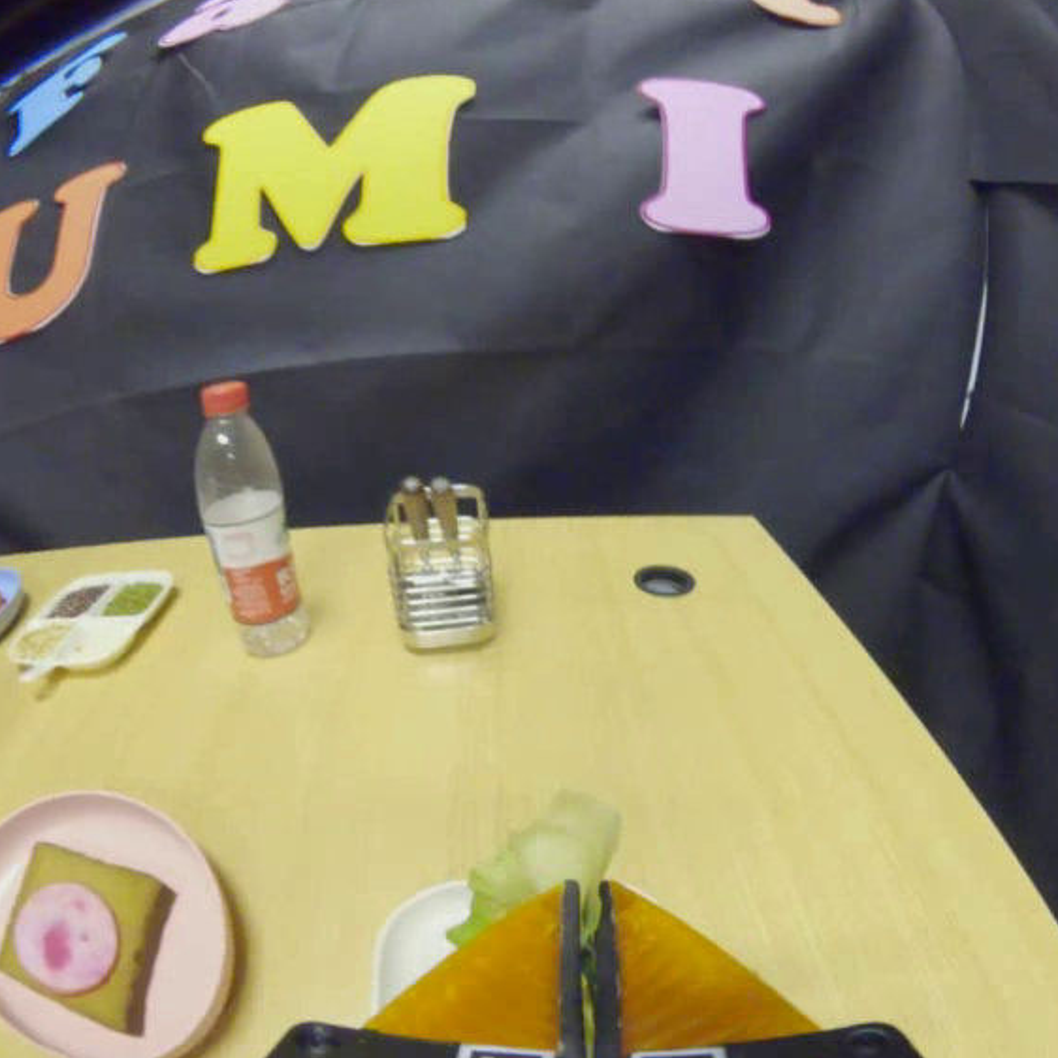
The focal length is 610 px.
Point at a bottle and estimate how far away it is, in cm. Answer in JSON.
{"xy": [249, 533], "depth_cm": 36.6}
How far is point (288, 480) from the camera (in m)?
0.687
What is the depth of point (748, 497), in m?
0.839
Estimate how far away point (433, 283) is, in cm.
59.7
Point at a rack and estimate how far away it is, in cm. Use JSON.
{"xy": [441, 571], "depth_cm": 42.3}
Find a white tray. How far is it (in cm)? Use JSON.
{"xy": [418, 938], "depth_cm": 23.6}
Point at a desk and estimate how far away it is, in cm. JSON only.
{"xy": [710, 759], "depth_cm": 36.0}
